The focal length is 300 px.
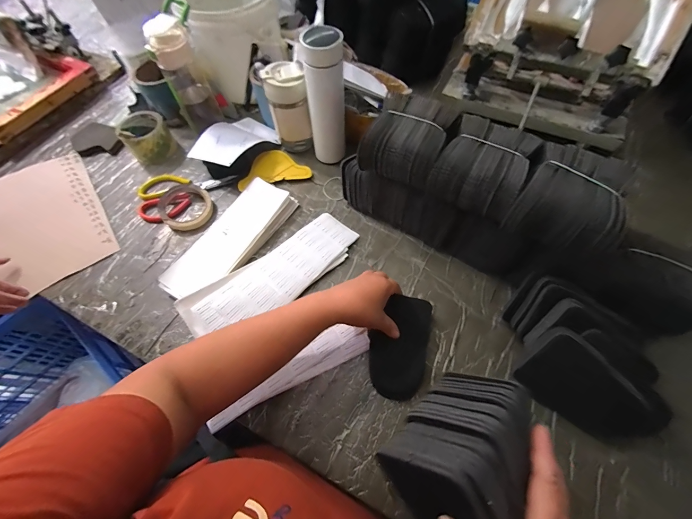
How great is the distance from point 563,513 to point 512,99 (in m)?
0.71

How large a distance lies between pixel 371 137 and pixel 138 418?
1.373ft

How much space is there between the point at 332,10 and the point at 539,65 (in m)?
0.48

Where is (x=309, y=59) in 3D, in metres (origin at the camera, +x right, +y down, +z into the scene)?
(-0.057, -0.311, 0.462)

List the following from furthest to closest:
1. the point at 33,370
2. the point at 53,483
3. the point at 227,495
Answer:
the point at 33,370 → the point at 227,495 → the point at 53,483

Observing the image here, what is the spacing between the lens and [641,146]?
618mm

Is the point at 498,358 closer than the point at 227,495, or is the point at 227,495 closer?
the point at 227,495

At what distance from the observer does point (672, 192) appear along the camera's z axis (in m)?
0.56

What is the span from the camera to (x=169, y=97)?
636 millimetres

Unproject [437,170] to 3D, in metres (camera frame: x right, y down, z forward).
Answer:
(0.125, -0.123, 0.406)

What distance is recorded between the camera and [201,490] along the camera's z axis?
226mm

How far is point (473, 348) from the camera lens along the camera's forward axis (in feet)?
1.46

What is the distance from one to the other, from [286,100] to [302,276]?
328 millimetres

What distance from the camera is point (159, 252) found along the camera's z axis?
0.54 m

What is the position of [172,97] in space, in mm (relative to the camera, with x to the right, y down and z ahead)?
(-373, -347, 636)

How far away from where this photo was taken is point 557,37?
1.717 feet

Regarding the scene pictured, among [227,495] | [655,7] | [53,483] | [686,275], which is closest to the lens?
[53,483]

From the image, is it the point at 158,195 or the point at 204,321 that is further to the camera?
the point at 158,195

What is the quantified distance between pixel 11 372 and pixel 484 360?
1076mm

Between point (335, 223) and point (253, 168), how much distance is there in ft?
0.72

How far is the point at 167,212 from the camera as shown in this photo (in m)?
0.57

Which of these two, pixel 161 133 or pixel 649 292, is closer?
pixel 649 292

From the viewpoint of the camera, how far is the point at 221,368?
13.10 inches
